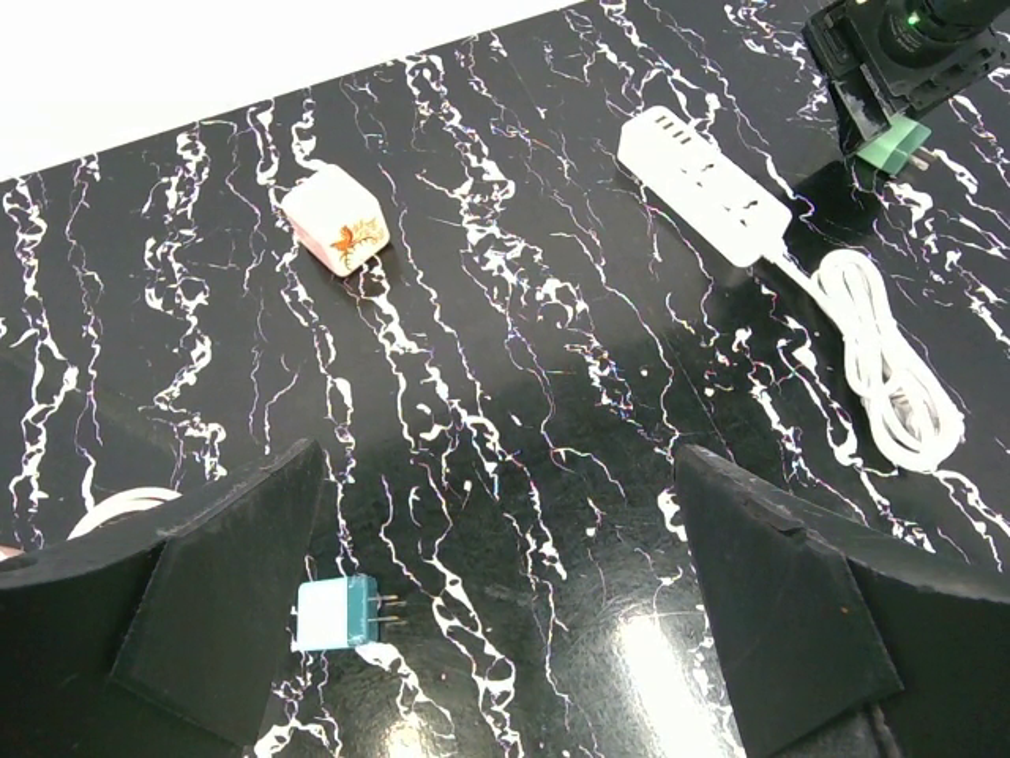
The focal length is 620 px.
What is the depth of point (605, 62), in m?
0.600
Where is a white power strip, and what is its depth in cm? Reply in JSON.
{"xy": [917, 422], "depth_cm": 39.5}
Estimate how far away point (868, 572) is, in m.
0.076
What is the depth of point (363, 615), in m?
0.376
